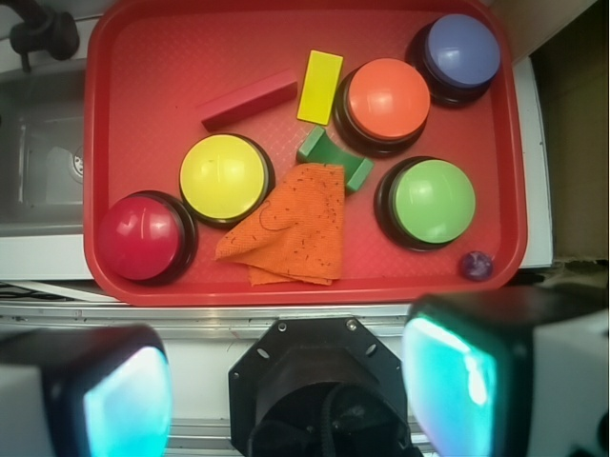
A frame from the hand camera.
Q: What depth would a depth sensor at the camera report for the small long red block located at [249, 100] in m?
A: 0.265 meters
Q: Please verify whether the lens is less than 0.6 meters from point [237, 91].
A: Yep
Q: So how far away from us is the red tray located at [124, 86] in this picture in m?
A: 0.290 meters
